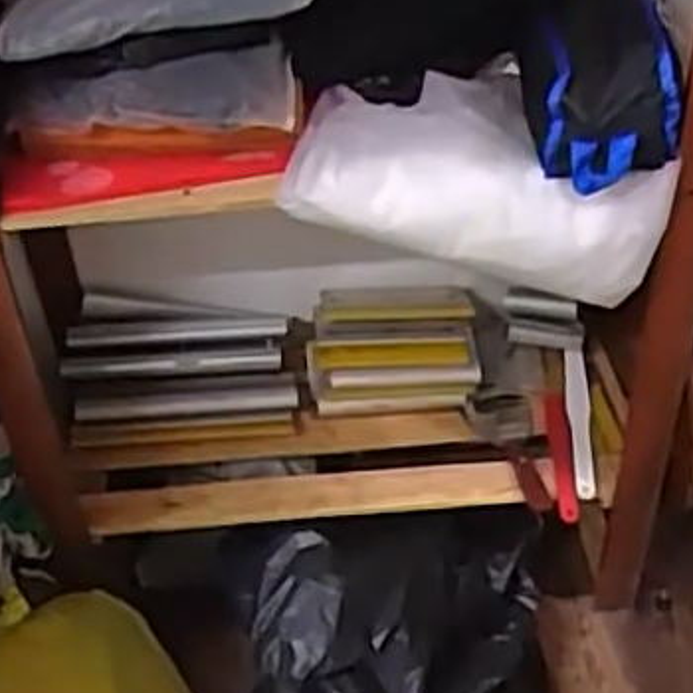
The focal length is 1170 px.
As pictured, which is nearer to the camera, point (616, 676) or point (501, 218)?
point (501, 218)

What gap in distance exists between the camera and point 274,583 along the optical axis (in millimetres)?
1502

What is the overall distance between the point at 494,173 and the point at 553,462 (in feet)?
1.844

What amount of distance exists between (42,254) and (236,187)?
1.507 feet

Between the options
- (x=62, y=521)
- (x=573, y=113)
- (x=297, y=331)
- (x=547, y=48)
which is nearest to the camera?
(x=573, y=113)

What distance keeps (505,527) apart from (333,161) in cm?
68.2

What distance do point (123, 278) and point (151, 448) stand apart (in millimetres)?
247

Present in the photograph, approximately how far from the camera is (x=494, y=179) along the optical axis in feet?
3.826

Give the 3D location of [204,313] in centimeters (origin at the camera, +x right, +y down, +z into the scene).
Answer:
(-20.4, -4.7, 166.2)

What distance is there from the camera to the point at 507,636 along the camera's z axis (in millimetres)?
1570

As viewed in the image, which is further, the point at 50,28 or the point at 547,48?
the point at 547,48

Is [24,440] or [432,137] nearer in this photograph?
[432,137]

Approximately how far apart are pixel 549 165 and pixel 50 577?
0.802 meters

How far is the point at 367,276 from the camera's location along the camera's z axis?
1.673 m

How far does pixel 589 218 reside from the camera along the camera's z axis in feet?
3.843

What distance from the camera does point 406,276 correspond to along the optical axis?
1.654 m

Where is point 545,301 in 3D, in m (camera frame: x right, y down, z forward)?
(0.274, -0.062, 1.647)

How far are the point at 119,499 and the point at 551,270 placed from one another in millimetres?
675

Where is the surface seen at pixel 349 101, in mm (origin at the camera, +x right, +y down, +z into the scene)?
(2, -265, 1265)

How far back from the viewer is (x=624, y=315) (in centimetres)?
168.2

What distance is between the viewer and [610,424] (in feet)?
5.283

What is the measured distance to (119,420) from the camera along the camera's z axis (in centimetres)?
162.0

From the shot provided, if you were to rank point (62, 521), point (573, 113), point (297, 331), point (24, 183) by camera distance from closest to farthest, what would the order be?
point (573, 113) < point (24, 183) < point (62, 521) < point (297, 331)
